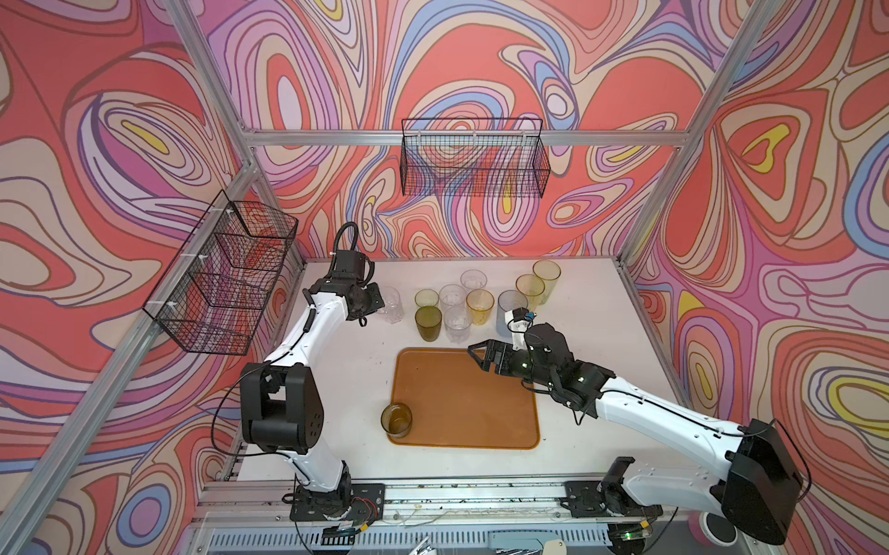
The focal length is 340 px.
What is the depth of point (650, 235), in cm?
112.5
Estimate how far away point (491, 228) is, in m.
1.179
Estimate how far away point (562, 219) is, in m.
1.153
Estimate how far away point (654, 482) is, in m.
0.583
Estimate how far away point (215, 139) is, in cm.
82.8
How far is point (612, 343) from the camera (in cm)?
101.3
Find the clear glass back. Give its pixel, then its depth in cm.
(472, 279), 112.5 cm
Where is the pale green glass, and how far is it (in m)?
(423, 298), 1.038 m
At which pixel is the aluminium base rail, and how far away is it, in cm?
(252, 502), 76.7 cm
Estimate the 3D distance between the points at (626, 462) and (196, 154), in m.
1.127
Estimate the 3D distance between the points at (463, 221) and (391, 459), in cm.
75.5
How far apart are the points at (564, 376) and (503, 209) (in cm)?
66.7
